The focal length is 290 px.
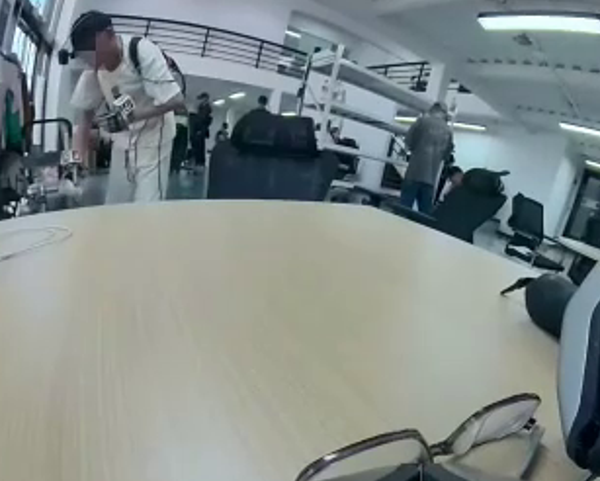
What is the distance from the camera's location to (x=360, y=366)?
0.19 metres

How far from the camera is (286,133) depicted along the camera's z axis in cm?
124.9

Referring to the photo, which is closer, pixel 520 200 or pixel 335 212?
pixel 335 212

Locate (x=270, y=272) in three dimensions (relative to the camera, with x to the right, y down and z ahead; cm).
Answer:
(-3.3, 3.5, 34.1)

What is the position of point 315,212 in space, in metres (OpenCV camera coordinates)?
(0.035, -0.065, 0.706)

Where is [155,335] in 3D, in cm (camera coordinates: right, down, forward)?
(-10.6, 6.1, 20.9)

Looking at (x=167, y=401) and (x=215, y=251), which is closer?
(x=167, y=401)

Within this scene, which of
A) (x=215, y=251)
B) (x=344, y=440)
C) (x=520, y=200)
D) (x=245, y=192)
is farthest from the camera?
(x=520, y=200)

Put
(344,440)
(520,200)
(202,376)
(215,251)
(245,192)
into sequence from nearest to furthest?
(344,440)
(202,376)
(215,251)
(245,192)
(520,200)

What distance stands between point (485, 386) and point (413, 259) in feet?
0.99

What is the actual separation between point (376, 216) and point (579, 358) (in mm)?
707

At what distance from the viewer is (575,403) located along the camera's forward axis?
67 millimetres

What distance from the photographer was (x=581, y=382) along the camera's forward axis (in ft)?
0.23

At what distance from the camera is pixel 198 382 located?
16.7cm

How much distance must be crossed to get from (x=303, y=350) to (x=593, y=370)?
0.584ft

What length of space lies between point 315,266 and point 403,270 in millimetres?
123

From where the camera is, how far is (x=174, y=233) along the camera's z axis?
454mm

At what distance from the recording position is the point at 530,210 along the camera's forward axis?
2.39 meters

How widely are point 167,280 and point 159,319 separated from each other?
0.249ft

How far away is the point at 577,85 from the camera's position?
2.86 metres

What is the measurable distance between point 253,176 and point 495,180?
4.019 feet

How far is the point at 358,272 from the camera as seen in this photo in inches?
14.45

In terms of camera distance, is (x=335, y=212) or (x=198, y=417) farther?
(x=335, y=212)
